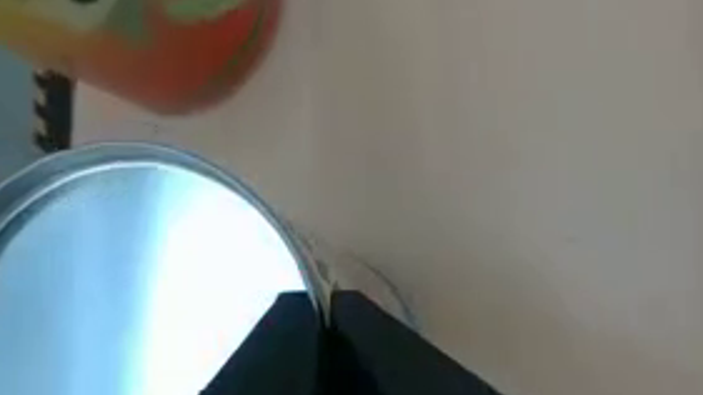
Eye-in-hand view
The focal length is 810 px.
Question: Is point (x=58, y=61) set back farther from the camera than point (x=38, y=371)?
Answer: Yes

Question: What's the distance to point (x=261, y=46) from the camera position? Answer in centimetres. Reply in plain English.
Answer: The range from the camera to point (x=261, y=46) is 23.1 cm.

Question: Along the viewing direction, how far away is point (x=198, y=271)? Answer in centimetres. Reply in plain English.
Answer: Relative to the camera, point (x=198, y=271) sits at a depth of 11.6 cm.

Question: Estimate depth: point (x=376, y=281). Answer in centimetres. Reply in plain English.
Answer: The camera is separated from point (x=376, y=281) by 20.5 cm.

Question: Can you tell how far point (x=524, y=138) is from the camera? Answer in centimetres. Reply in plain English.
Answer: The camera sees point (x=524, y=138) at a depth of 19.8 cm.

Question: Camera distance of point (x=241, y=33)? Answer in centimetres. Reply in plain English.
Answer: Seen from the camera, point (x=241, y=33) lies at a depth of 22.2 cm.

